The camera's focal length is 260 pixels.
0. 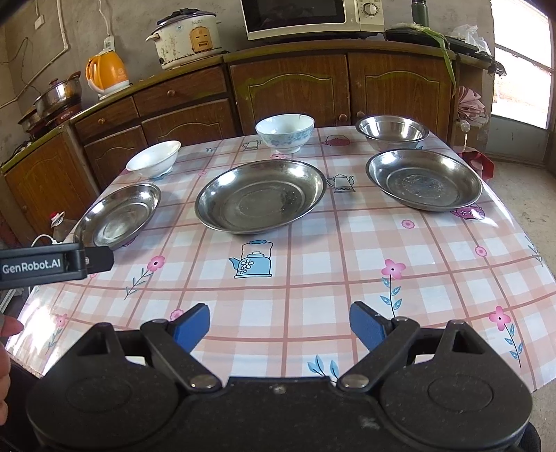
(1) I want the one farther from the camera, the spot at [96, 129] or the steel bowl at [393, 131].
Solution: spot at [96, 129]
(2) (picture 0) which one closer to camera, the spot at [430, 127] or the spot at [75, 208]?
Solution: spot at [430, 127]
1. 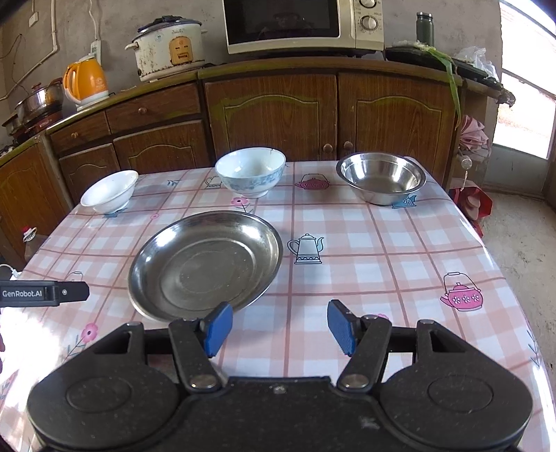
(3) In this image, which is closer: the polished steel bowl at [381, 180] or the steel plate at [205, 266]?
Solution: steel plate
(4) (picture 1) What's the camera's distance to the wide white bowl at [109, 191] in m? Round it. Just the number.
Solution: 0.53
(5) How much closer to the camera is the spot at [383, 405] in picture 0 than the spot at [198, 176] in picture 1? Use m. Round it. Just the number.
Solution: 0.54
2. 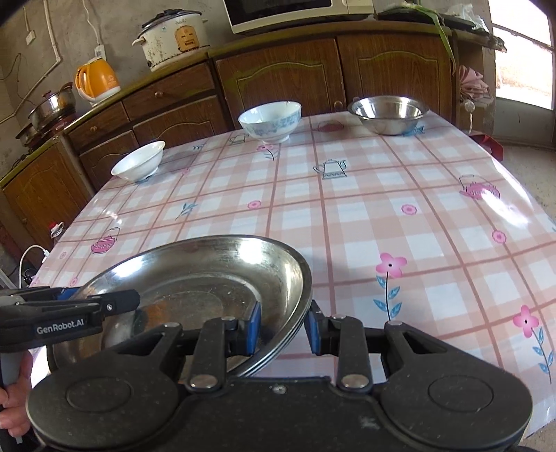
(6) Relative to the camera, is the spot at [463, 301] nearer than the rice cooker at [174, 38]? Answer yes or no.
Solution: yes
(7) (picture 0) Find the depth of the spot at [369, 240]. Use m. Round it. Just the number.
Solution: 0.33
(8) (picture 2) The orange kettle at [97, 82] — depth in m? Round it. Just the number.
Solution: 0.75
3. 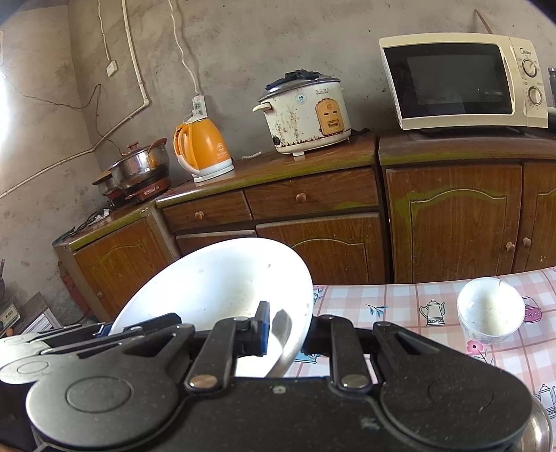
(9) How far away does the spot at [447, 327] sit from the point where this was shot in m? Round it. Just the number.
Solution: 0.37
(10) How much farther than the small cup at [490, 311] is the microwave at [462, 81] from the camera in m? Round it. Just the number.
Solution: 0.08
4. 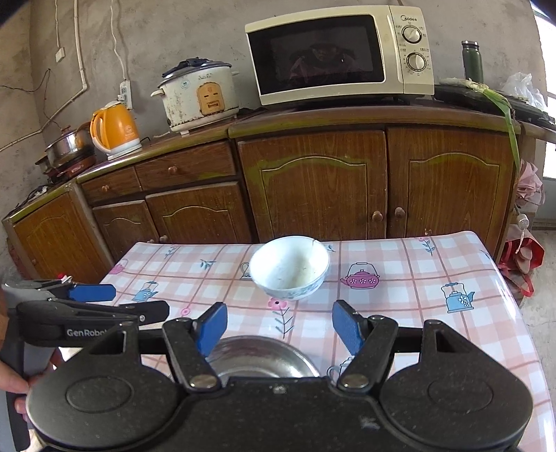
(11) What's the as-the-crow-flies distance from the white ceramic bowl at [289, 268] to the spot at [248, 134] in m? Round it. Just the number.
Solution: 0.31
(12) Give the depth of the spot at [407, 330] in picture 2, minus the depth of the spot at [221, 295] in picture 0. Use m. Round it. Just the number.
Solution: -0.22
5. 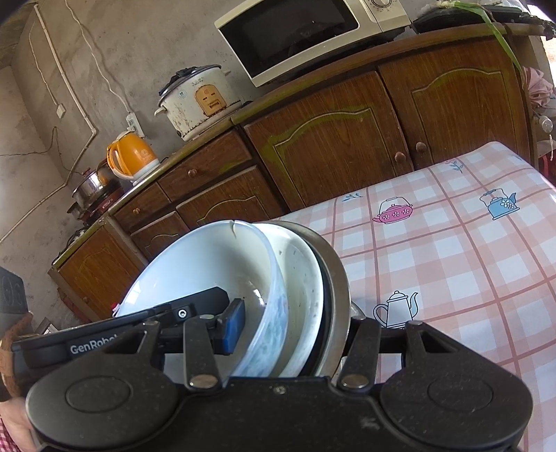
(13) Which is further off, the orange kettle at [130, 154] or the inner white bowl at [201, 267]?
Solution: orange kettle
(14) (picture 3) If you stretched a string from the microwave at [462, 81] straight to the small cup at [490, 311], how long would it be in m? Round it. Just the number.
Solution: 0.52
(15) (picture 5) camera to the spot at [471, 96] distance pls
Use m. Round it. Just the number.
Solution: 0.35
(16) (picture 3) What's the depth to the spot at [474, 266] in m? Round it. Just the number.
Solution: 0.56
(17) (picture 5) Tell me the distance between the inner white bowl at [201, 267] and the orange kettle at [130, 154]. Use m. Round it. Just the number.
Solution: 0.90
